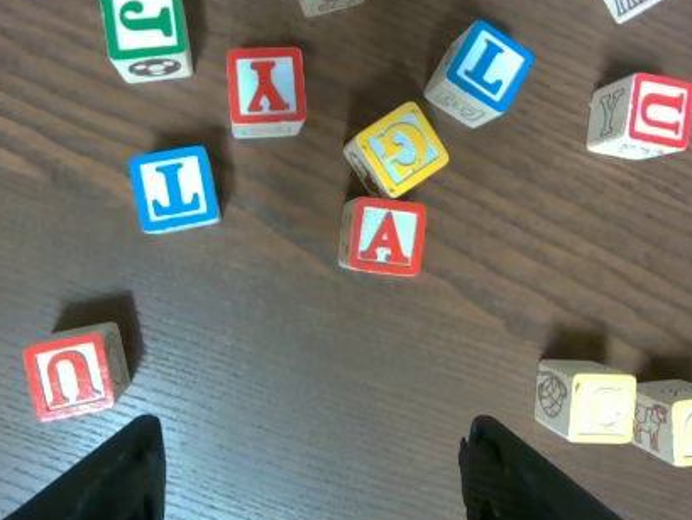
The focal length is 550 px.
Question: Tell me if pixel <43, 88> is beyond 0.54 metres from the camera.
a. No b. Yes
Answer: a

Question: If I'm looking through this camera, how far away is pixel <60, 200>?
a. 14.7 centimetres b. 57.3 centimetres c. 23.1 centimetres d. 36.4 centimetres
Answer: c

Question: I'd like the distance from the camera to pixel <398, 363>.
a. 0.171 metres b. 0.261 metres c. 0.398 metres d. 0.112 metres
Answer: b

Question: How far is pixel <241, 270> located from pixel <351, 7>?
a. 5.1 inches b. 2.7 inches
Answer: a

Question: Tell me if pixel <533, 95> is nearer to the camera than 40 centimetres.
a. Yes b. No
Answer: a

